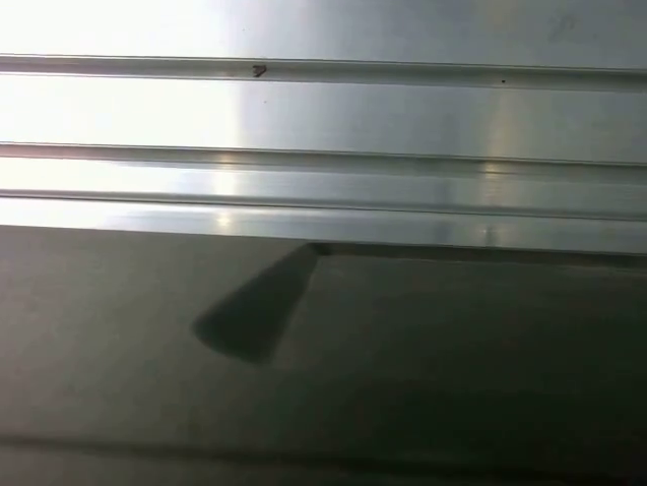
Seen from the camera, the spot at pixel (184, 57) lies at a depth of 0.19 m.
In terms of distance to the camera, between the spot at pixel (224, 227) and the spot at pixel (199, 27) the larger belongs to the spot at pixel (224, 227).
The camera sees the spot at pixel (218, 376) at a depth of 0.17 m.
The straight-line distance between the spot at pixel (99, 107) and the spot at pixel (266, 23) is 0.09 m.
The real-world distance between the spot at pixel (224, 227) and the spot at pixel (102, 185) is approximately 0.07 m.
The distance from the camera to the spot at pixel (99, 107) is 0.19 m.
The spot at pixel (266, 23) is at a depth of 0.18 m.
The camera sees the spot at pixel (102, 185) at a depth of 0.21 m.
